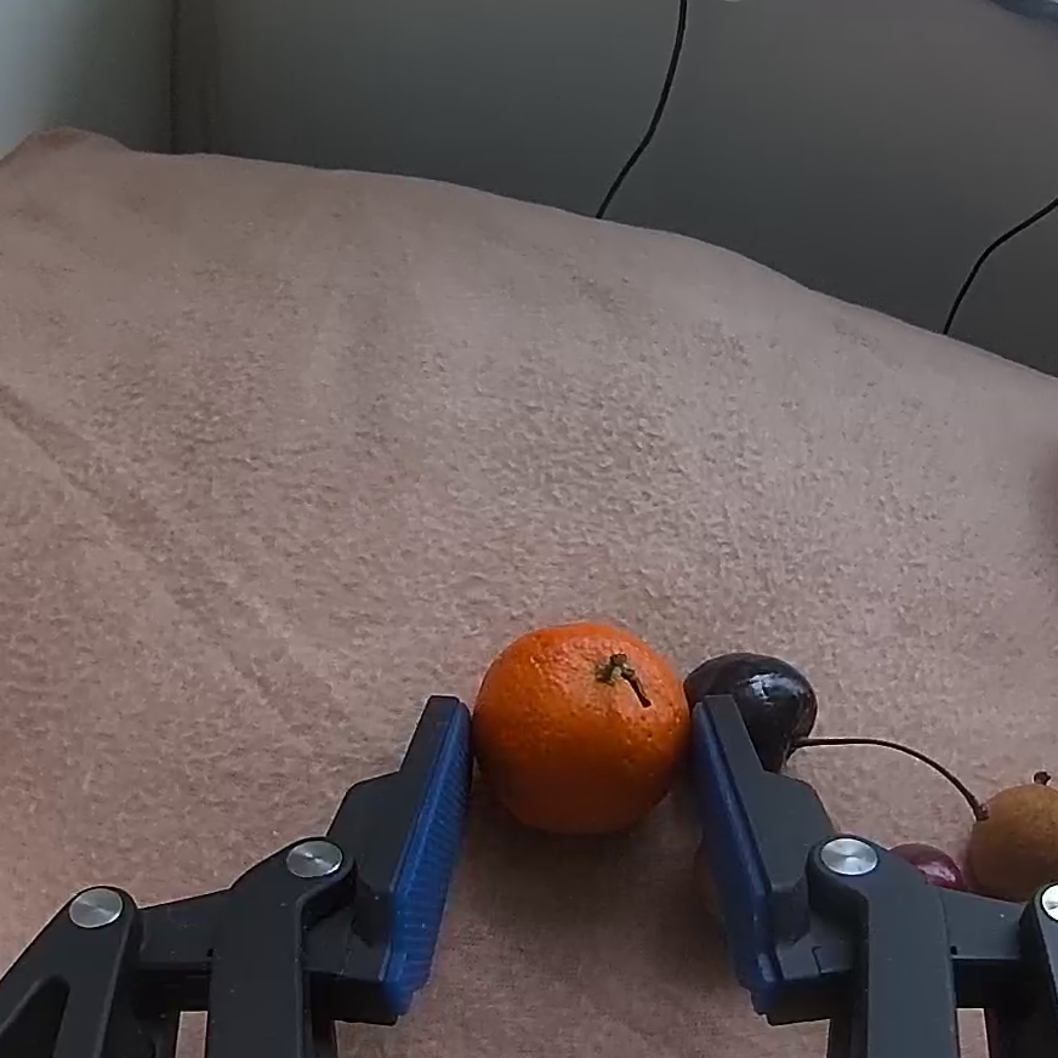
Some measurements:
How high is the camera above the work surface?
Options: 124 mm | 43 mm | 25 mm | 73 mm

124 mm

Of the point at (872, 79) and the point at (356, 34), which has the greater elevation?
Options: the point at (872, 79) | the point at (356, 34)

the point at (872, 79)

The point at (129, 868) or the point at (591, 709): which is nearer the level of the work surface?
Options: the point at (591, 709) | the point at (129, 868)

the point at (129, 868)

